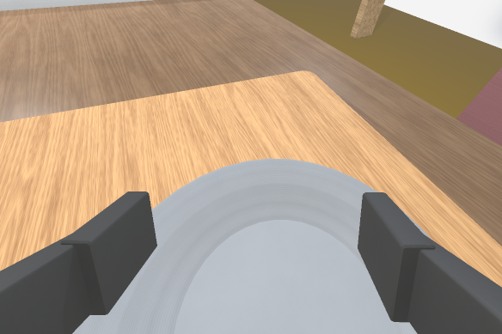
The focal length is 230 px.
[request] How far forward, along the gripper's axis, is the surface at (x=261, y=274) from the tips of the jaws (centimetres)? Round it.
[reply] 5 centimetres.
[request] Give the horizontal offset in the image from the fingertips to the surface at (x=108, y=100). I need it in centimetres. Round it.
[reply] Left: 21 centimetres.
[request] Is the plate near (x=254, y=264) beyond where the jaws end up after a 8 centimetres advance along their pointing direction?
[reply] No.
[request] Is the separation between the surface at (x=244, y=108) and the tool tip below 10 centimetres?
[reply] No.
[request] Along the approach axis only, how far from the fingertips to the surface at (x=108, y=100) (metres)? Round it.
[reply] 0.20 metres.
